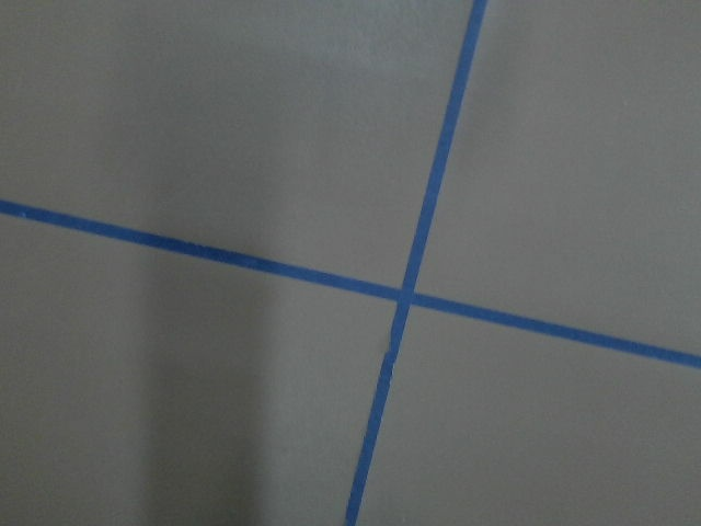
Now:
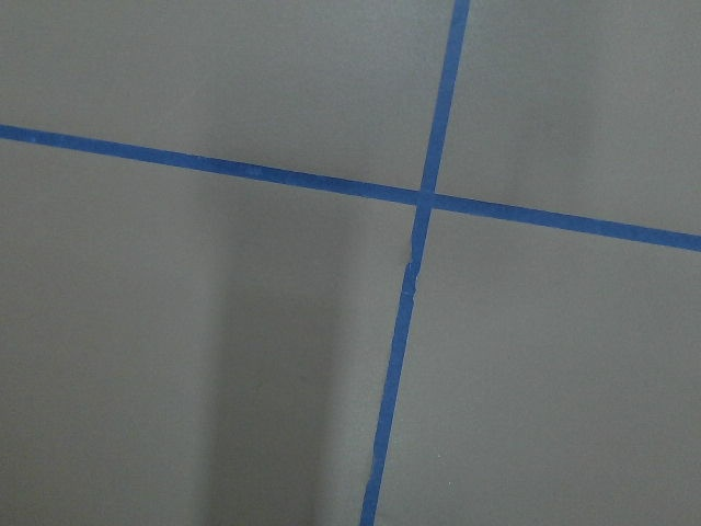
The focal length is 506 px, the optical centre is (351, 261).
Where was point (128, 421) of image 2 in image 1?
[111, 489]
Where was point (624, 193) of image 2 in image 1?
[572, 301]
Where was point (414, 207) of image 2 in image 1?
[395, 302]
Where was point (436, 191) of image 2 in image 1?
[415, 290]
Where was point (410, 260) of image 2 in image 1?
[388, 348]
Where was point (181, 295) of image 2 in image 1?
[171, 371]
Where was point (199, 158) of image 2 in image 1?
[197, 245]
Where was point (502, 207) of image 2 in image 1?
[471, 307]
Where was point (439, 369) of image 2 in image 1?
[408, 445]
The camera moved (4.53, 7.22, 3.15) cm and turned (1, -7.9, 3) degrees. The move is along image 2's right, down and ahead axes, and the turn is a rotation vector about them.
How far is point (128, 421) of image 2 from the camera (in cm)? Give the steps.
Match in image 1: (111, 489)
Lens distortion: small
Corrected for the turn = (111, 489) rotated by (-1, 7.9, -3) degrees = (202, 498)
Shift in y = 498 − 421 = 77 px
Pixels from centre = 498 − 261 = 237 px
Depth = (focal length × move down − pixels from centre × move ahead) ÷ shift = (506 × 7.22 − 237 × 3.15) ÷ 77 = (3653.32 − 746.55) ÷ 77 = 2906.77 ÷ 77 = 37.8 cm
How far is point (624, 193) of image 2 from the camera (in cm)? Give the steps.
Match in image 1: (572, 301)
Lens distortion: small
Corrected for the turn = (572, 301) rotated by (-1, 7.9, -3) degrees = (664, 299)
Shift in y = 299 − 193 = 106 px
Pixels from centre = 299 − 261 = 38 px
Depth = (focal length × move down − pixels from centre × move ahead) ÷ shift = (506 × 7.22 − 38 × 3.15) ÷ 106 = (3653.32 − 119.7) ÷ 106 = 3533.62 ÷ 106 = 33.3 cm
